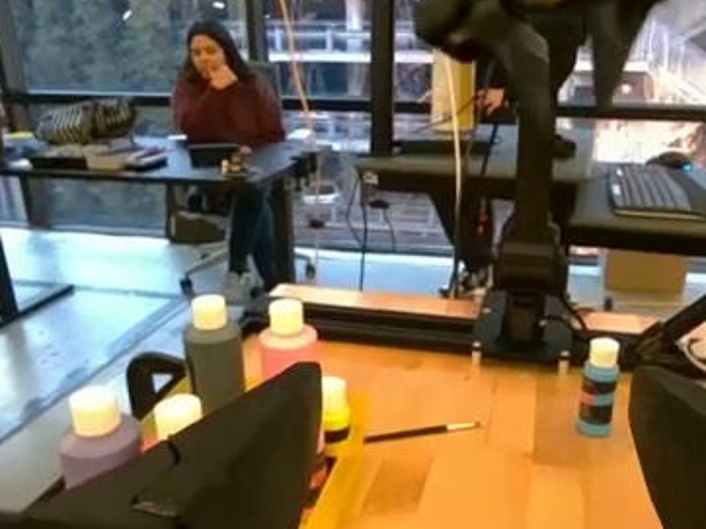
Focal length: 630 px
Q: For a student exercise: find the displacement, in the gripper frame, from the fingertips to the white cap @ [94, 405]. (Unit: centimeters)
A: 21.0 centimetres to the left, then 14.9 centimetres down, then 24.3 centimetres forward
